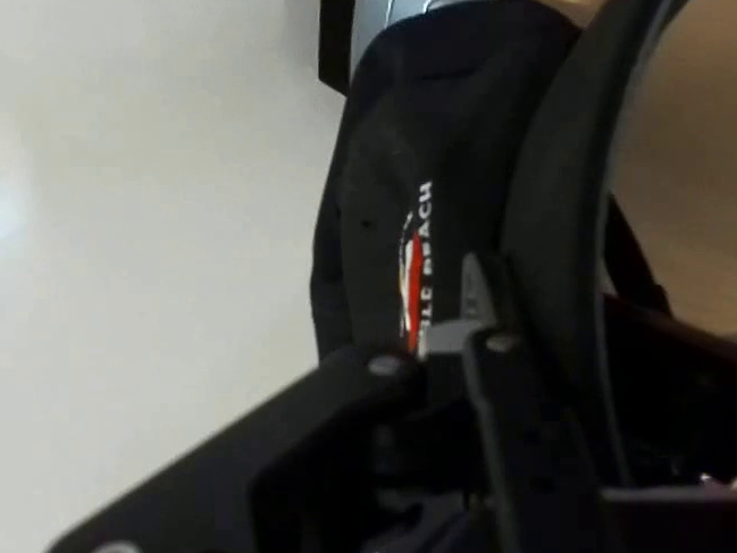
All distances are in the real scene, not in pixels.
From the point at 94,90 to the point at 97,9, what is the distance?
120 mm

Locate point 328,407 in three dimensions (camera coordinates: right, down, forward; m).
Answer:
(-0.005, 0.017, 0.112)

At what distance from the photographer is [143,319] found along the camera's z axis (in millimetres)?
1110

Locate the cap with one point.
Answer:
[435, 118]

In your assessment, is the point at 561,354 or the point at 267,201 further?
the point at 267,201

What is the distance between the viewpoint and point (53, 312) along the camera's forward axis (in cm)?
110.5

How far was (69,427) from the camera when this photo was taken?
0.99 m

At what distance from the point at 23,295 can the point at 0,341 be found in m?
0.08

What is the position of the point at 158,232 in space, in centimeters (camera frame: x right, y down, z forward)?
(-30.8, -6.6, 122.6)

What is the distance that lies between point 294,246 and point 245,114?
34.5cm

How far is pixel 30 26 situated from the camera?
105.4 centimetres

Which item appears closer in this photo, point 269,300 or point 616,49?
point 616,49

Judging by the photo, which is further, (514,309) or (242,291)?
(242,291)

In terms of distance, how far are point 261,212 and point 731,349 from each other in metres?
1.17

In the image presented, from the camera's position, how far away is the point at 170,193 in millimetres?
1288

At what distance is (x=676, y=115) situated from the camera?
31.8 cm

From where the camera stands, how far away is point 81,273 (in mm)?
1156

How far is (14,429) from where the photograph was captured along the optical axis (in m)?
0.98
